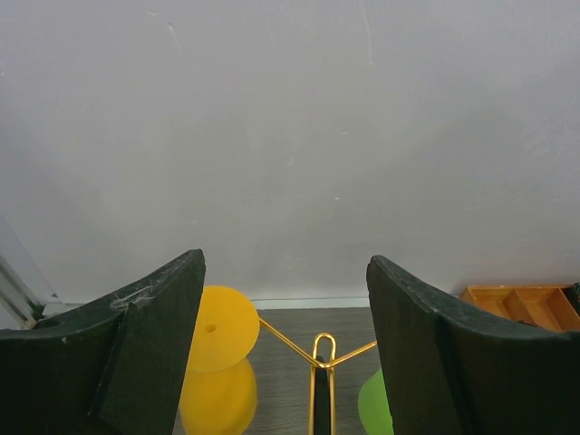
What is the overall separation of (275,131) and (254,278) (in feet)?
0.91

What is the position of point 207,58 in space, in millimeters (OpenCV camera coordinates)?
(-78, -151, 331)

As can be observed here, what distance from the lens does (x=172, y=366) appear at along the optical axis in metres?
0.11

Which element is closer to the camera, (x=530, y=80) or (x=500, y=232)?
(x=530, y=80)

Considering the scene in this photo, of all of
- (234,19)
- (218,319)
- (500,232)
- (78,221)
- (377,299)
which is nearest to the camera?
(377,299)

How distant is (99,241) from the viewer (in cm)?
49.8

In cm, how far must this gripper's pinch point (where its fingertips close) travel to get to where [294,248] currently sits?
39.3

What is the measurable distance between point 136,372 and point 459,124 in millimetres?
421

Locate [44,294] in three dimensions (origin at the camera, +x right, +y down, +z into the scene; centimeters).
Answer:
(-40.8, 12.6, 58.3)

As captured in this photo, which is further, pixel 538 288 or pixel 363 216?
pixel 538 288

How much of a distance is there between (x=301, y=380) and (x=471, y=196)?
363 millimetres

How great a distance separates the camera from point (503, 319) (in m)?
0.08

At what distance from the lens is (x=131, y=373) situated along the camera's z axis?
0.08 metres

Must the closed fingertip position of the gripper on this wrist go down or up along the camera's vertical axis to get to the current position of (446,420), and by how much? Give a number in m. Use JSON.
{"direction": "down", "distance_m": 0.027}

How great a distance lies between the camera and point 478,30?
33.1cm

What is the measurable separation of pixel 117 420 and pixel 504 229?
23.48 inches

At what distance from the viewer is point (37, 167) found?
0.40 m

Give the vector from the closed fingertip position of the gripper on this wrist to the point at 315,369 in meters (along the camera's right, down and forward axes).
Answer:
(0.022, 0.100, 0.126)

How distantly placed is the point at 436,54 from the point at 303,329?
44.0 cm

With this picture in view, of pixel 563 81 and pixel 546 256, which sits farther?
pixel 546 256

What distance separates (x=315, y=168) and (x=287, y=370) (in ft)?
1.03

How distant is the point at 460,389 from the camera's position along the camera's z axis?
0.228 ft

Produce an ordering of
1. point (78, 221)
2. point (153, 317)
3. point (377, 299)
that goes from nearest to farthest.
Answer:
point (153, 317)
point (377, 299)
point (78, 221)

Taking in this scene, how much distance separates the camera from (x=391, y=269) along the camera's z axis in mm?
121

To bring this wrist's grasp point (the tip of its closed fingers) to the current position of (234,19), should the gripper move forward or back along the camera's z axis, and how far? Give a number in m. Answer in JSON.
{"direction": "forward", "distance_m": 0.159}

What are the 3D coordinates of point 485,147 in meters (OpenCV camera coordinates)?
(0.237, -0.088, 0.429)

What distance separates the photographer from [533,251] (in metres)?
0.59
